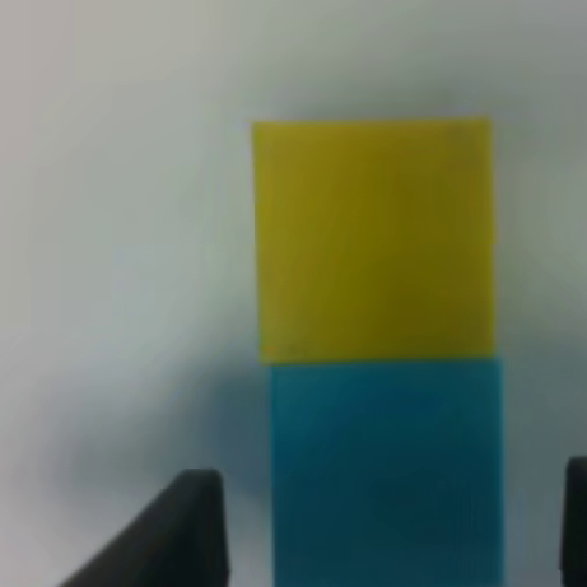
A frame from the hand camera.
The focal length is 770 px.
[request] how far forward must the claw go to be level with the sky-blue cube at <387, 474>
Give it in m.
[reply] 0.007 m.
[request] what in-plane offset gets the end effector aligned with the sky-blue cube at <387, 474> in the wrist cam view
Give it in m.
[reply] 0.002 m to the right / 0.000 m up.
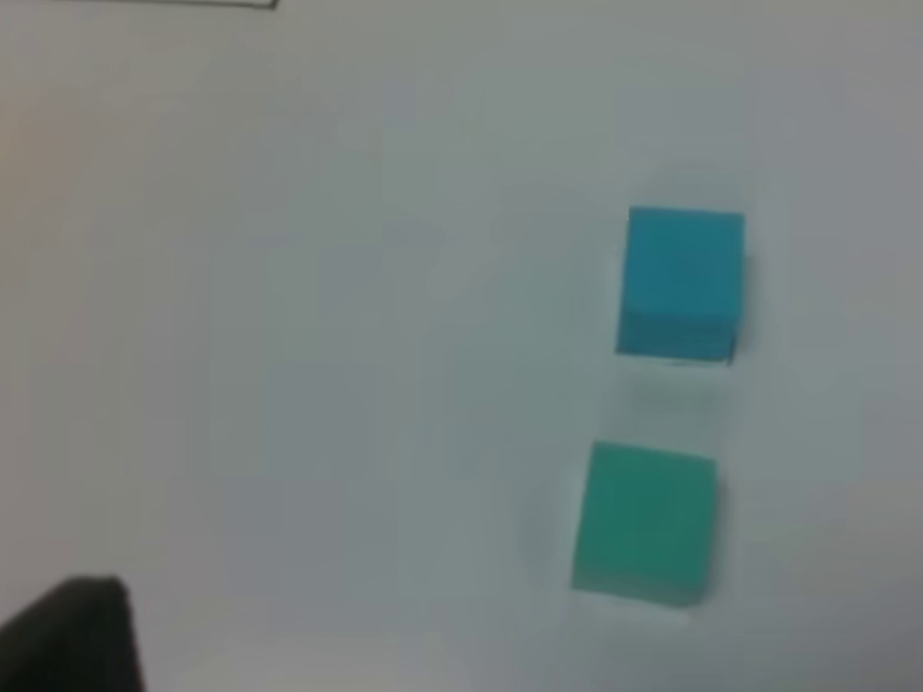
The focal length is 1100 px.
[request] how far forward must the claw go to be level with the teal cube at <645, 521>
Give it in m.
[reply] 0.178 m.
